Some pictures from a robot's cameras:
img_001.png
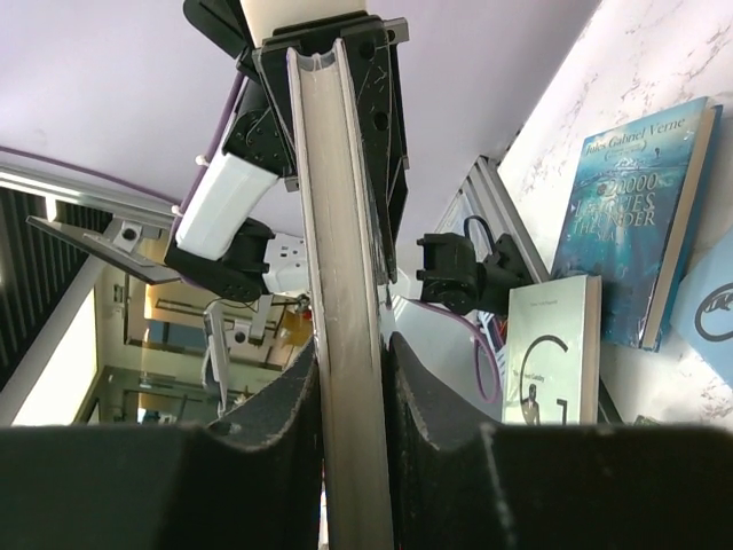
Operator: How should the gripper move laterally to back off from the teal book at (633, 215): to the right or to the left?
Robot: left
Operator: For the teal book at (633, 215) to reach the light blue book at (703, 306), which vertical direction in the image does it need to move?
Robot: down
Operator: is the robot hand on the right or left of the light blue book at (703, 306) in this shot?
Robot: left
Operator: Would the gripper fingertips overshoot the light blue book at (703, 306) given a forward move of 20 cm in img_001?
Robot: yes
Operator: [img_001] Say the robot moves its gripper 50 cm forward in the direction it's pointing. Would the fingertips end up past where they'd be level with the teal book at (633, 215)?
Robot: yes
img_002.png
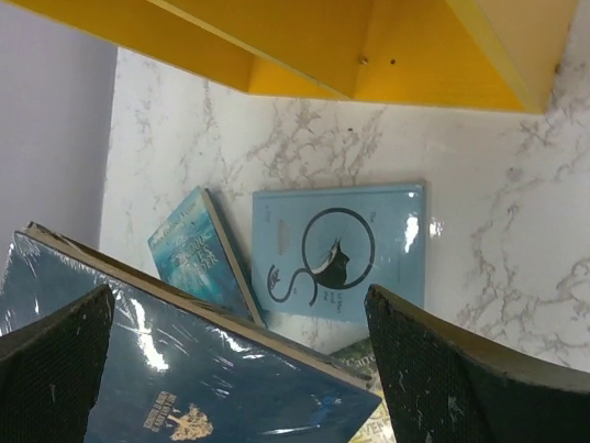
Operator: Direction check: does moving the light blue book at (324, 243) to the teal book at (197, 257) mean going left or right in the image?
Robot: left
